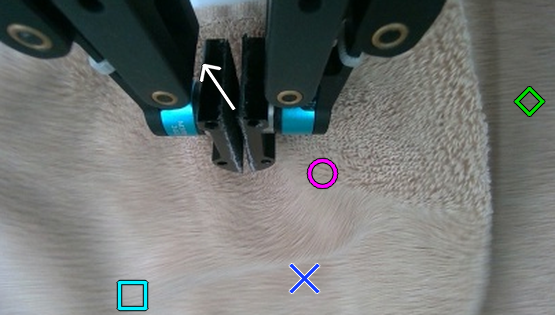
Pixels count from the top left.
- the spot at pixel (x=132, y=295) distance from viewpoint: 15.3 centimetres.
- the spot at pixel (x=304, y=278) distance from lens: 15.2 centimetres.
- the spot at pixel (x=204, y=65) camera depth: 8.4 centimetres.
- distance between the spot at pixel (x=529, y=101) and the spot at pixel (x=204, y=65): 13.3 centimetres.
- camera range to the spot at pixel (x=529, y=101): 12.4 centimetres.
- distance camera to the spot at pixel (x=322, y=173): 13.5 centimetres.
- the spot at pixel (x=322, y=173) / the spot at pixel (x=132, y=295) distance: 11.5 centimetres.
